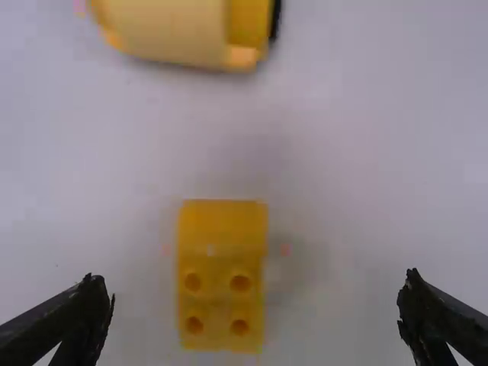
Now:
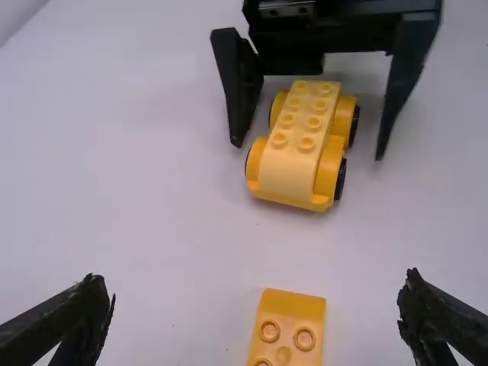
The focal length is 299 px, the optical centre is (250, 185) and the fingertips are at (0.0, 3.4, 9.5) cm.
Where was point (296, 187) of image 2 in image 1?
[196, 37]
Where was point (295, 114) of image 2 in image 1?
out of view
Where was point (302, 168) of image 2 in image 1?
[197, 3]
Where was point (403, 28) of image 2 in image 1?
out of view
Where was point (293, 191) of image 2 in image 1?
[191, 47]
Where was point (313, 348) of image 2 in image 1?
[250, 285]
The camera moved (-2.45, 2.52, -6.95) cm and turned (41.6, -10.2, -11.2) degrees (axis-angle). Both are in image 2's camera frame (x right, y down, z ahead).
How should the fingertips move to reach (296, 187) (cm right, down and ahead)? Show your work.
Same point in image 1: (196, 37)
Lens distortion: small
Without the rotation = (196, 37) rotated by (-41.6, 10.2, 11.2) degrees = (260, 264)
Parallax in y = 264 - 187 = 77 px
Pixels from centre = 264 - 185 = 79 px
Depth = (focal length * move down - pixels from centre * move ahead) / parallax = (299 * 2.52 - 79 * (-6.95)) / 77 = (753.48 - (-549.05)) / 77 = 1302.53 / 77 = 16.9 cm
Right of the camera = (x - centre x) * depth / focal length = (296 - 250) * 16.9 / 299 = 2.6 cm
Down from the camera = (y - centre y) * depth / focal length = (187 - 185) * 16.9 / 299 = 0.1 cm
From the fingertips = (right, down, depth) - fingertips = (2.6, 0.1, 16.9) - (0.0, 3.4, 9.5) = (2.6, -3.3, 7.4) cm
Between the fingers? no
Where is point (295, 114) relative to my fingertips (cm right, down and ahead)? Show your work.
Same point in image 1: out of view, so can't triangulate
Depth ~ 18.8 cm
Right of the camera = (x - centre x) * depth / focal length = (295 - 250) * 18.8 / 299 = 2.8 cm
Down from the camera = (y - centre y) * depth / focal length = (114 - 185) * 18.8 / 299 = -4.5 cm
From the fingertips = (right, down, depth) - fingertips = (2.8, -4.5, 18.8) - (0.0, 3.4, 9.5) = (2.8, -7.9, 9.3) cm
Between the fingers? no
